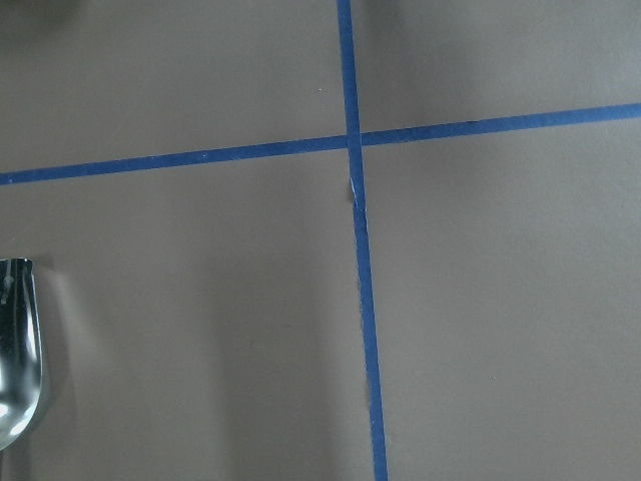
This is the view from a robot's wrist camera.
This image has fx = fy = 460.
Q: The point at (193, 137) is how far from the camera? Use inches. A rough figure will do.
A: About 14 in from the camera.
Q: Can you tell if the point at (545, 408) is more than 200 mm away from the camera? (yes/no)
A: yes
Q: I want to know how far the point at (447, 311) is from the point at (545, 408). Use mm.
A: ~100 mm
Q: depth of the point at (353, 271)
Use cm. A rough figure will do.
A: The camera is 35 cm from the point at (353, 271).
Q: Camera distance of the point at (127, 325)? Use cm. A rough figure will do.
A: About 38 cm.
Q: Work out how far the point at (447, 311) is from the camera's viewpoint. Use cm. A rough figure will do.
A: About 35 cm from the camera.
